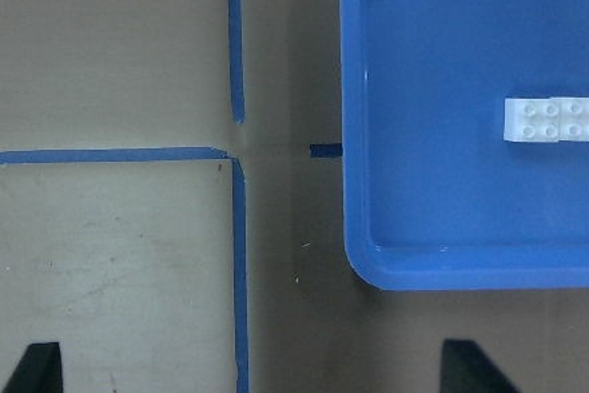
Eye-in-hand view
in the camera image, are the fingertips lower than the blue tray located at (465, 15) Yep.
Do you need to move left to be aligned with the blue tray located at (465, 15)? Nope.
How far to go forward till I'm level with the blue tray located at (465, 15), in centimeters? 32.8 cm.
